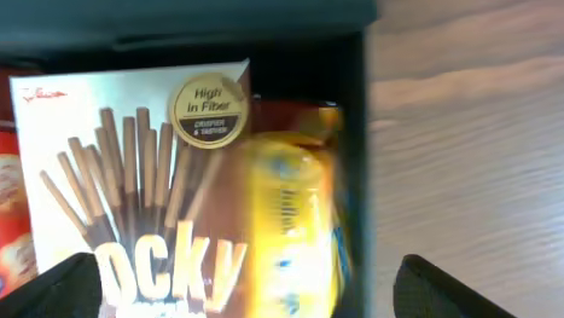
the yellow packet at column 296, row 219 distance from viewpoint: 13.4 cm.
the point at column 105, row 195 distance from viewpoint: 12.2 cm.
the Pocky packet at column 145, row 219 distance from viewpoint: 12.5 cm.
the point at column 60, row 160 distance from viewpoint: 11.8 cm.
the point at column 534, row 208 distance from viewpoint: 24.2 cm.
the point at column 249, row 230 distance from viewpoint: 13.2 cm.
